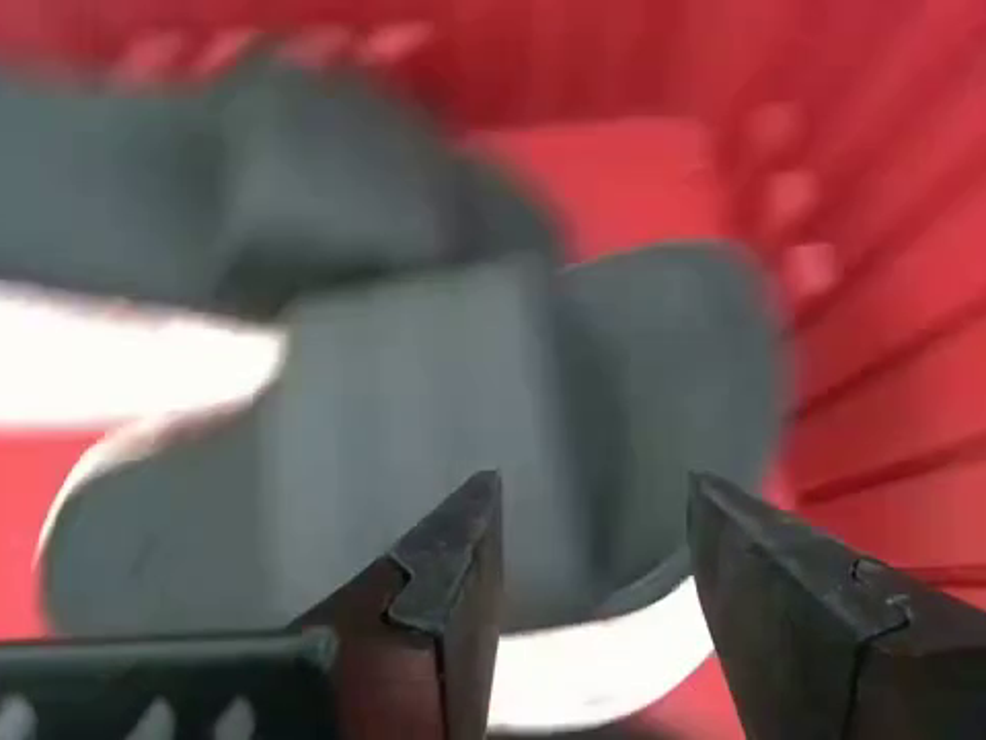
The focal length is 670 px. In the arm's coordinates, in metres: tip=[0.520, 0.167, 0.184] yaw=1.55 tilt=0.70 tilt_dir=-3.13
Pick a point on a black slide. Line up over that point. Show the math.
Black slide: at (473, 420)
Where the gripper would land: (584, 537)
Offset right in the picture ≈ -0.030 m
Offset up in the picture ≈ 0.030 m
Picture right, in the arm's axes = (cos(yaw), sin(yaw)) = (cos(1.55), sin(1.55)) = (0.021, 1.000)
Picture up, in the arm's axes = (-sin(yaw), cos(yaw)) = (-1.000, 0.021)
Move = offset right × picture right + offset up × picture up = -0.030 × (0.021, 1.000) + 0.030 × (-1.000, 0.021) = (-0.031, -0.029) m
Goal = tip + move = (0.520, 0.167) + (-0.031, -0.029) = (0.489, 0.138) m
Length of the move = √((-0.031)² + (-0.029)²) = 0.042 m
Already lined up (within 0.02 m)? 0.042 ≥ 0.02, so no
